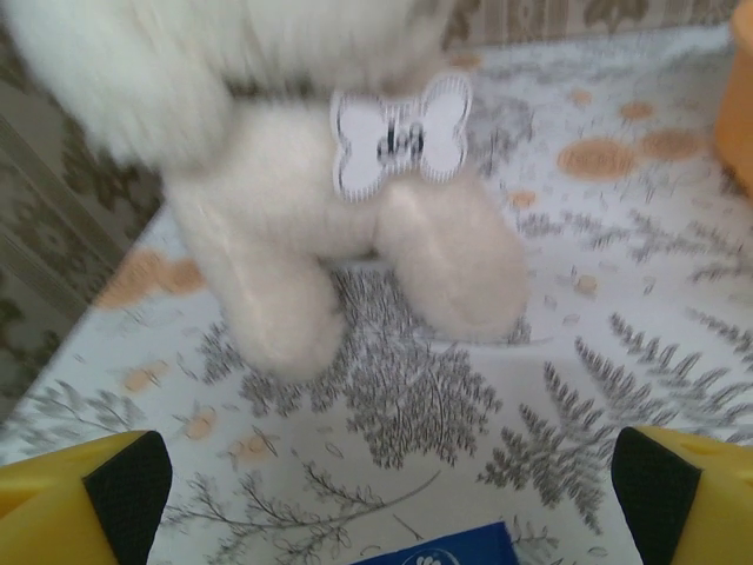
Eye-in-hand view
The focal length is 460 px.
**what move, relative to the hand itself, reaches the plush at (353, 212)
(in centimetres) Leave out the unit. Count left and down and forward as positive.**
(1.2, -2.3, 8.9)

**Along the line the hand is pointing, how far ahead of the fingertips does the blue packet at (459, 547) lie (centimetres)? Leave out the unit.**
1.2

**The blue packet at (459, 547) — left of the gripper or not? Answer yes or no.**
no

**wrist camera vertical offset from the gripper axis to the blue packet at (459, 547)
(in centimetres) Leave out the unit. Use signs: + is down.**
4.9

